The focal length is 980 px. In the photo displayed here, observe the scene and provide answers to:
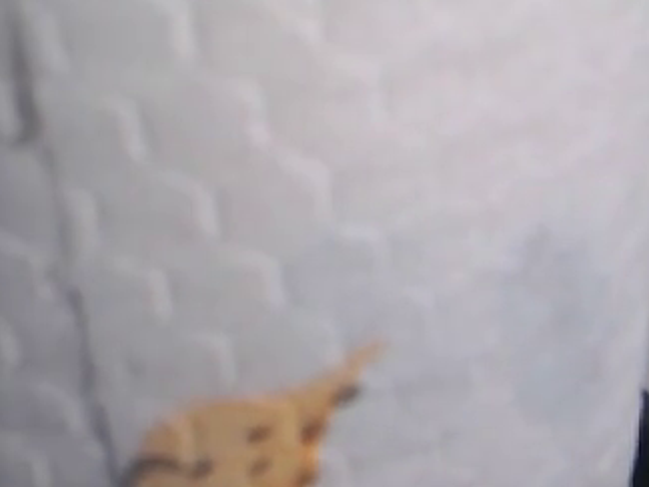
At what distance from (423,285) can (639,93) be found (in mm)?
20

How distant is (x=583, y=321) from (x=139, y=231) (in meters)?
0.03

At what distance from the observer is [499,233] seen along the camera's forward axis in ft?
0.21

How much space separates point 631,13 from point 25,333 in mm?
42

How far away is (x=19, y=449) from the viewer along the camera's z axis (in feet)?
0.21

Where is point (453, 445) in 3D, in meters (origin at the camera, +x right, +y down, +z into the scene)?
(0.009, 0.014, 0.069)

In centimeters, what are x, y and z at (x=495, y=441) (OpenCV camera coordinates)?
(1.2, 1.4, 7.2)

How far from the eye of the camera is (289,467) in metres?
0.07

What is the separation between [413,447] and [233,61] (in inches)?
1.21

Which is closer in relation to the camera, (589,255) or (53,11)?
(53,11)

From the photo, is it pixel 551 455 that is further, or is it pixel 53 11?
pixel 551 455

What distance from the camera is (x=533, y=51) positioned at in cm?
5.8

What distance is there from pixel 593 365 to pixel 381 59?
3.4 cm

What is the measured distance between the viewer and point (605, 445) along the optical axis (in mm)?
84

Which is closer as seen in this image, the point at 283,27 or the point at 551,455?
the point at 283,27

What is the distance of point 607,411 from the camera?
82mm

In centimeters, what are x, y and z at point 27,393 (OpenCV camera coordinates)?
(-1.9, 0.9, 6.2)

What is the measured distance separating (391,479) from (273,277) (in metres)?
0.02

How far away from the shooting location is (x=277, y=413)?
0.06m

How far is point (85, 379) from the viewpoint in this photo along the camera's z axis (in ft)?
0.20

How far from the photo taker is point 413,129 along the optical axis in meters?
0.06
